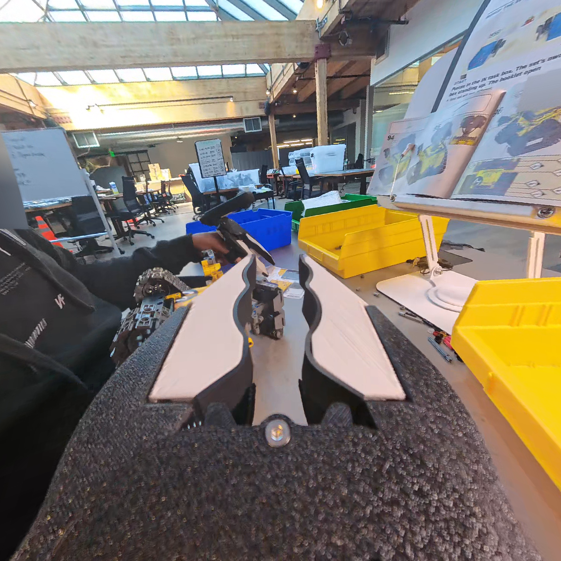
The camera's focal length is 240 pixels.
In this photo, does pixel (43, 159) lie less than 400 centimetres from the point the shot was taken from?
yes
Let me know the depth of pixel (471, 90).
31 centimetres
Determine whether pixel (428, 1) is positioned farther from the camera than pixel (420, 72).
no
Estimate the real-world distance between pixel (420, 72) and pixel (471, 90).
612 centimetres
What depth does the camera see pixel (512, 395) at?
18 centimetres
